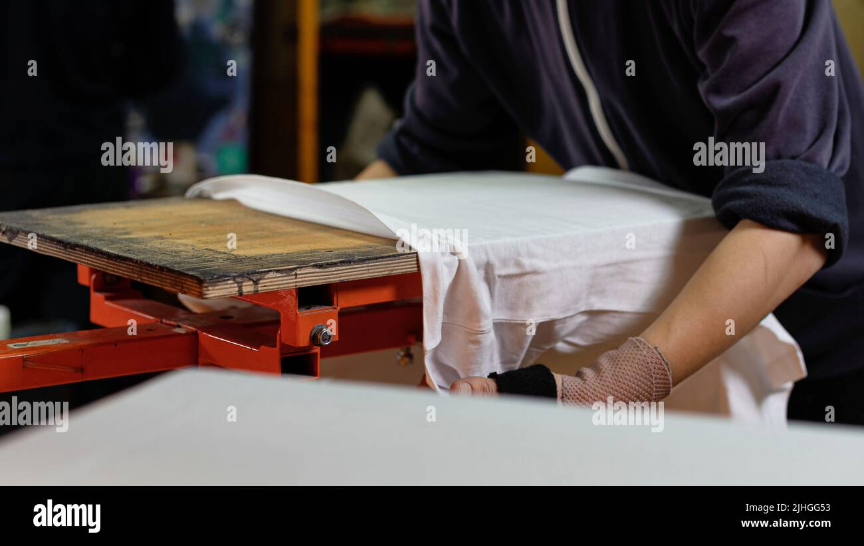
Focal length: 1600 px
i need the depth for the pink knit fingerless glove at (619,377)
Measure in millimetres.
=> 1479 mm.
